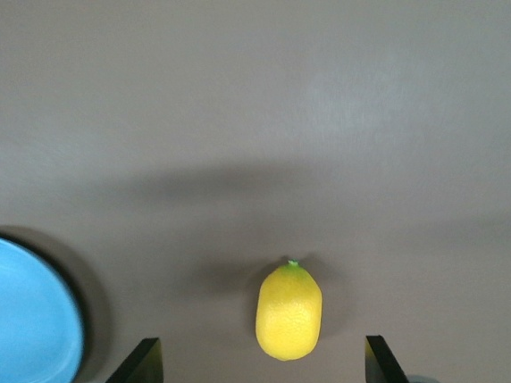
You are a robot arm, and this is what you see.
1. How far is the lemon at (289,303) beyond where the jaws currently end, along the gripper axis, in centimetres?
12.8 centimetres from the fingertips.
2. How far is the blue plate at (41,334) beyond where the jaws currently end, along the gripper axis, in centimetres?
17.9 centimetres from the fingertips.
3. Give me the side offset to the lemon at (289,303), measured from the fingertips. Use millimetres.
Close to 14 millimetres right.
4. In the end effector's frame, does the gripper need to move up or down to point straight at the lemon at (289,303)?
In the tool frame, pointing straight at the lemon at (289,303) requires the gripper to move down.
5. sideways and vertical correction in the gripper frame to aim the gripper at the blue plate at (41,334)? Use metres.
It's 0.238 metres left and 0.082 metres down in the gripper's frame.
